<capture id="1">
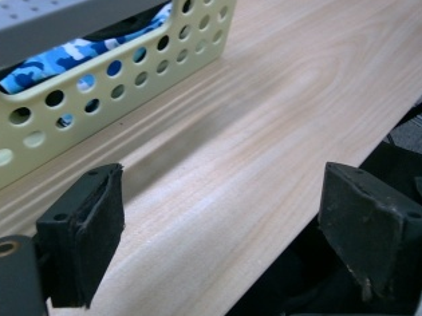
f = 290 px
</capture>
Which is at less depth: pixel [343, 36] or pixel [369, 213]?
pixel [369, 213]
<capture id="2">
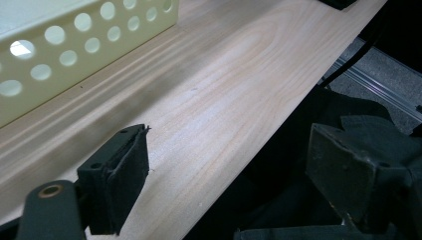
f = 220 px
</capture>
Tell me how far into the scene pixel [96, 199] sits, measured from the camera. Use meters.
around 0.061 metres
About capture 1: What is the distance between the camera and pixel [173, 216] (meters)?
around 0.137 metres
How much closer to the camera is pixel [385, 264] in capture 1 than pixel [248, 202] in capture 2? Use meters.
0.155 metres
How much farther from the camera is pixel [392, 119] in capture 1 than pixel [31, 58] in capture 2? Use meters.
0.094 metres
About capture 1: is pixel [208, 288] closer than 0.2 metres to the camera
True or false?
true
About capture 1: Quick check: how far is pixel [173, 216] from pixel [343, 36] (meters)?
around 0.208 metres
